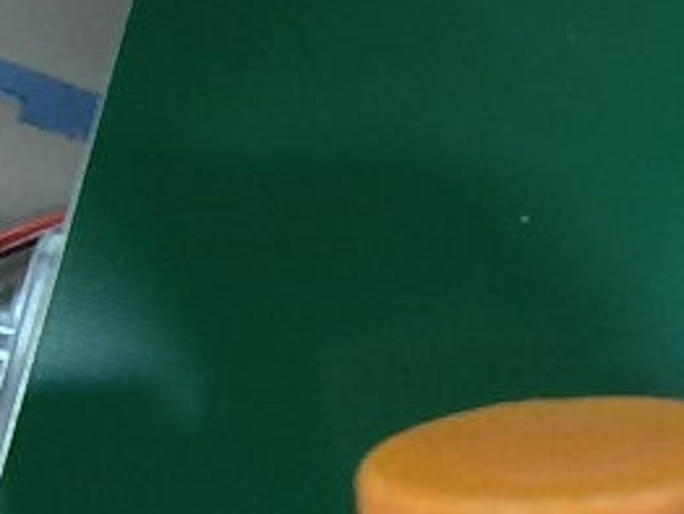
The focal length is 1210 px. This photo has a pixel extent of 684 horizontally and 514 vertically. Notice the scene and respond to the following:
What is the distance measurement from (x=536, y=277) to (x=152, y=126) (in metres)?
0.06

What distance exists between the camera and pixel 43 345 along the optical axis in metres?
0.18

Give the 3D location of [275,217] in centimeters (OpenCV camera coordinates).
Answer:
(-0.9, -0.5, 17.6)

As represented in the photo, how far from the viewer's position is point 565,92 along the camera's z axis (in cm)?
17.6

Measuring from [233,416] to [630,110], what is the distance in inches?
2.87

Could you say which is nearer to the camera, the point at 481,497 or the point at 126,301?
the point at 481,497

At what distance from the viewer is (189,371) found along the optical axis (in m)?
0.18

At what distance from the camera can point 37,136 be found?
0.812 feet

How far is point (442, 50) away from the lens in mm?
175

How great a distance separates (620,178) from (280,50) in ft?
0.17

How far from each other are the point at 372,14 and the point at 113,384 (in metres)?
0.06

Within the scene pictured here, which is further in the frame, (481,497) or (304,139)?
(304,139)

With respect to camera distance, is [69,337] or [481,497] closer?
[481,497]

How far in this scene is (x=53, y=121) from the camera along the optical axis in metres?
0.25

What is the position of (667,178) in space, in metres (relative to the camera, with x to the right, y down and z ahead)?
(0.048, -0.012, 0.176)

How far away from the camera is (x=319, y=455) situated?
0.18 metres

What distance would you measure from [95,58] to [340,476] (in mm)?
109

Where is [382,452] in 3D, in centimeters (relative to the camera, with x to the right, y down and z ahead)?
(0.4, 2.2, 13.3)

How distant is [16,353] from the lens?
18.0cm

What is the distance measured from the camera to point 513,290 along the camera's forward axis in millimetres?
177

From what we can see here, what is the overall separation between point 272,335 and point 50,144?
0.297 ft
